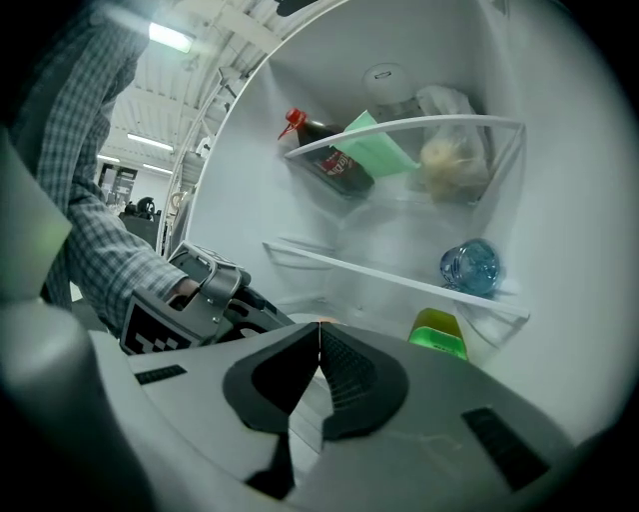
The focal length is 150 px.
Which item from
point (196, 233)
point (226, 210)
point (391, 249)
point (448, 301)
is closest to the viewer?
point (196, 233)

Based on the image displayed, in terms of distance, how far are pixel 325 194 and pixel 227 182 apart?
27.3 centimetres

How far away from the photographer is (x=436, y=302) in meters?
0.319

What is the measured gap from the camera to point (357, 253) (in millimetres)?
470

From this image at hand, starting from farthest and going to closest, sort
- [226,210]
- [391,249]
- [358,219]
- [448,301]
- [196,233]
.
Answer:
[358,219], [391,249], [448,301], [226,210], [196,233]

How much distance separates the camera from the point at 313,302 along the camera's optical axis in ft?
1.559

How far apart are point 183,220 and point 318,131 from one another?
70.0cm

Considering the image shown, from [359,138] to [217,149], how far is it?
9.36 inches

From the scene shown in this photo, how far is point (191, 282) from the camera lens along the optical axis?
0.111 meters

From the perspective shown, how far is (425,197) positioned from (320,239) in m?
0.325

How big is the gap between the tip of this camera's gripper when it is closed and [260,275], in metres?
0.247

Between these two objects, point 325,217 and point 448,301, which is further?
point 325,217

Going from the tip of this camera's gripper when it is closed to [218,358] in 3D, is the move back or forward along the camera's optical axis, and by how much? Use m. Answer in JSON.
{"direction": "back", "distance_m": 0.057}

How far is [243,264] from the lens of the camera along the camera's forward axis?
284 mm

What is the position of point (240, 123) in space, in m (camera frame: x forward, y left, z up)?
(0.210, 0.150, 0.241)

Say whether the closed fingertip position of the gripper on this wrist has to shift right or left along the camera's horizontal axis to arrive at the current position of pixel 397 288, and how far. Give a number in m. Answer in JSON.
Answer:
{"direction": "right", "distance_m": 0.220}

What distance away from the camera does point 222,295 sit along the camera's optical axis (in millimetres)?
116

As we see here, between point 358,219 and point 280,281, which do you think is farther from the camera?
point 358,219

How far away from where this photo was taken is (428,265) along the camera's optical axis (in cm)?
34.2

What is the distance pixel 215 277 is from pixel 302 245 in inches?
11.08

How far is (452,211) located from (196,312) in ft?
1.677

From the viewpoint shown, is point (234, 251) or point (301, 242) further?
point (301, 242)

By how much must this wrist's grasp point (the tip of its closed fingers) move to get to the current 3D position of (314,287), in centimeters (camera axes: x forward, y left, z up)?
(36.9, 1.5, -5.6)

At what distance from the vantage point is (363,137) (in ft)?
0.643

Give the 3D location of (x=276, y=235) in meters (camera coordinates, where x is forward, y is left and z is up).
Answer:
(0.331, 0.101, 0.040)

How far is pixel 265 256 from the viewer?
0.321 m

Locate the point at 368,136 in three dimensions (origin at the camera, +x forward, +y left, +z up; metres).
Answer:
(0.191, -0.073, 0.178)
